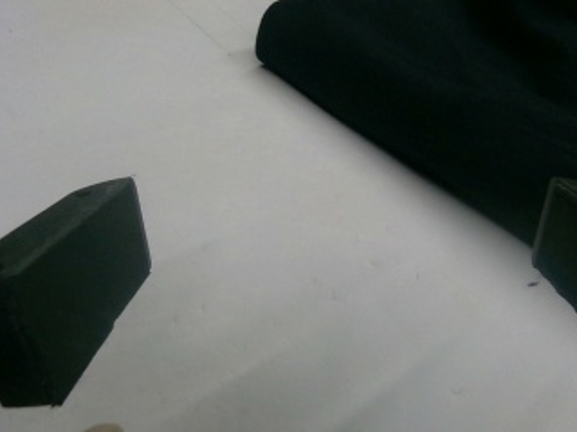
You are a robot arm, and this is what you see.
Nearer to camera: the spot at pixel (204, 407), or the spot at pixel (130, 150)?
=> spot at pixel (204, 407)
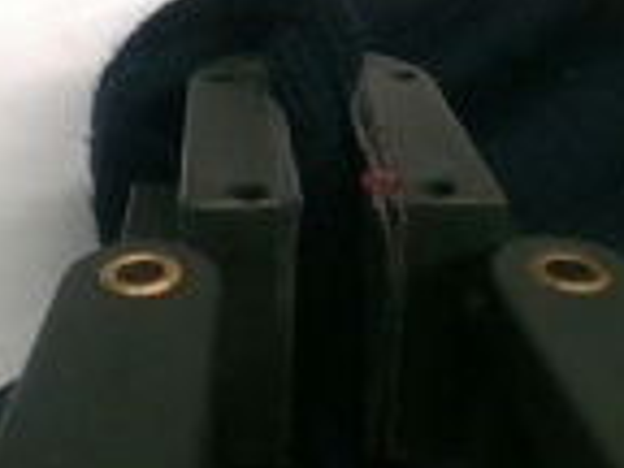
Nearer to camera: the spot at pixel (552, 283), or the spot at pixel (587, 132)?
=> spot at pixel (552, 283)
